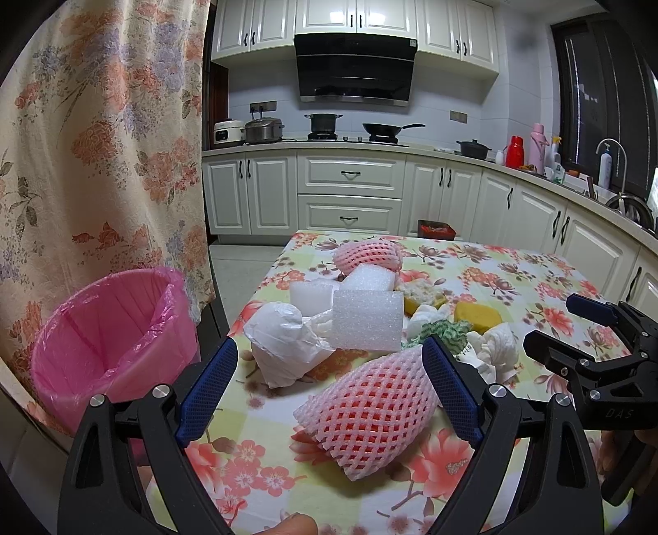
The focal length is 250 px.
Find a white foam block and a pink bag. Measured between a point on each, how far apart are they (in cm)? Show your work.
White foam block: at (366, 318), depth ≈ 21.1 cm
Pink bag: at (124, 337), depth ≈ 30.1 cm
Gap across the image ≈ 37.1 cm
Depth gap = 30.1 - 21.1 = 9.0 cm
Distance = √(gap across the image² + depth gap²) = √(37.1² + 9.0²) = 38.2 cm
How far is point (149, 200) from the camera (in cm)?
39.7
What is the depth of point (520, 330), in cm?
29.3
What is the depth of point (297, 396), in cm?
22.8
